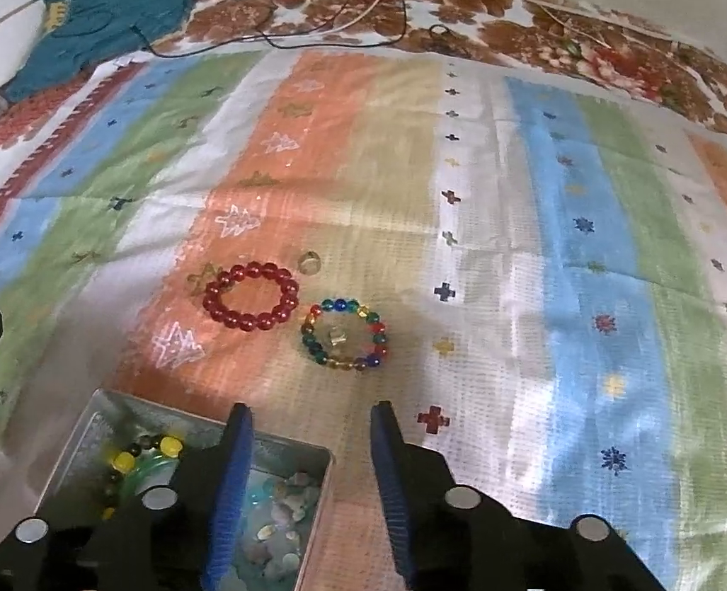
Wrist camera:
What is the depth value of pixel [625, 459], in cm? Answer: 25.1
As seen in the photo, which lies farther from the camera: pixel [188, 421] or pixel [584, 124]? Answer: pixel [584, 124]
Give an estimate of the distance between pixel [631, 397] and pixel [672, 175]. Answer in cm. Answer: 37.6
